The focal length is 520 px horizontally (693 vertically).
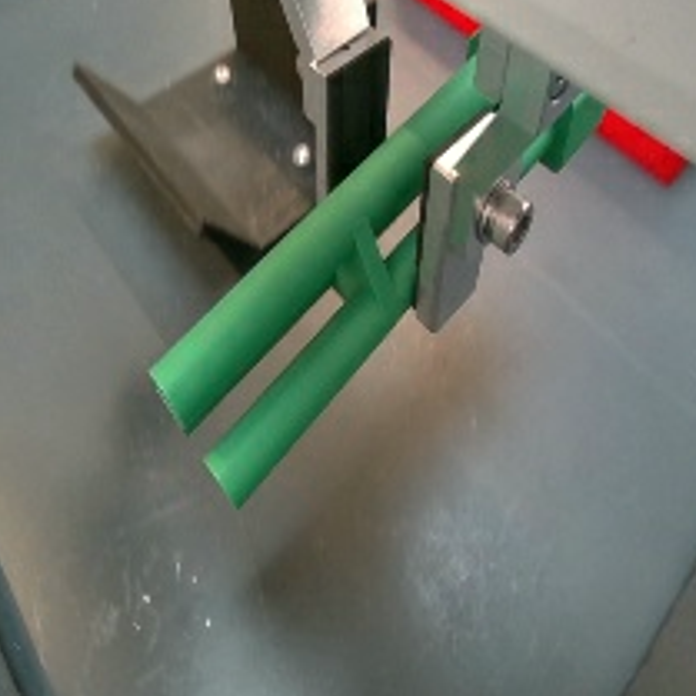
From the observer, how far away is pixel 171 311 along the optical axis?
0.249 metres

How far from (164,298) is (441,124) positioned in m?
0.165

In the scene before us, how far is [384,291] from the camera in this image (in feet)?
0.416

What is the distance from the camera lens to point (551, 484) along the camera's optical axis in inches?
8.28

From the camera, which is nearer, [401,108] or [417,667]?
[417,667]

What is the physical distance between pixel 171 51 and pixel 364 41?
0.266 metres

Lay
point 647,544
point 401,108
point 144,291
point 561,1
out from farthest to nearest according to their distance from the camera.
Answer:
1. point 401,108
2. point 144,291
3. point 647,544
4. point 561,1

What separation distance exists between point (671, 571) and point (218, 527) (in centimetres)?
17.4

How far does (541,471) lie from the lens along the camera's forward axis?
8.40 inches

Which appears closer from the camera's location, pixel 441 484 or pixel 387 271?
pixel 387 271

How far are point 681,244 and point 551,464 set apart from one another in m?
0.135

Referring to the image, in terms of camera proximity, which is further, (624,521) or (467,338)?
(467,338)

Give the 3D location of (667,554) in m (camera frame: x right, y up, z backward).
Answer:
(0.124, -0.060, -0.198)

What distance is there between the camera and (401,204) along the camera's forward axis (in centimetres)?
13.0

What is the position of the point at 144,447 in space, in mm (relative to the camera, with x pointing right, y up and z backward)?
(-84, -31, -216)

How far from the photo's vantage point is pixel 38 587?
0.625ft

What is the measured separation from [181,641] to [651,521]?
0.599 feet

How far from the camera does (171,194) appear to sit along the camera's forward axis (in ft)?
0.760

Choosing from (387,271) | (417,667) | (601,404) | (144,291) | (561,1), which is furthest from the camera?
(144,291)

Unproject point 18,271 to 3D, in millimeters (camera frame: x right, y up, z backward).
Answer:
(-162, 28, -259)

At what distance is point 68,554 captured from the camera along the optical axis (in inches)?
7.72

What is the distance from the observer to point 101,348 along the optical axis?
23.9cm

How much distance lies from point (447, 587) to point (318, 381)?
0.103 m
